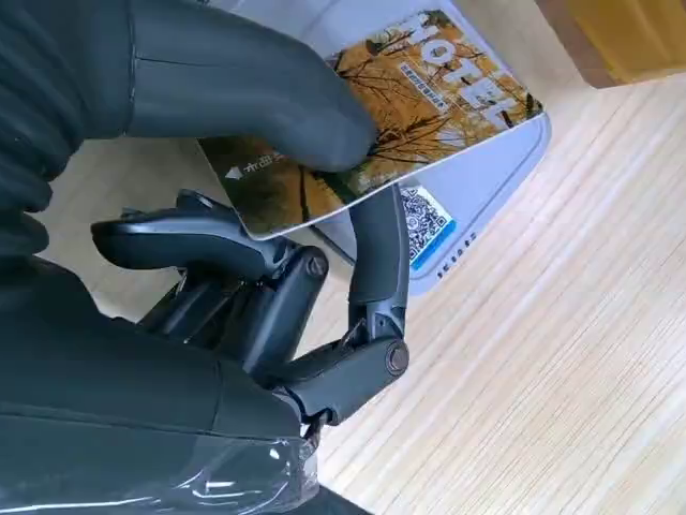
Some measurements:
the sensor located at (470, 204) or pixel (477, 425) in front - the sensor located at (470, 204)
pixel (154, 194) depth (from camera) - 7.0 in
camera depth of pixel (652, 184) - 8.2 in
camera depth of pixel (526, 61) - 7.4 in
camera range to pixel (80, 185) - 6.9 in
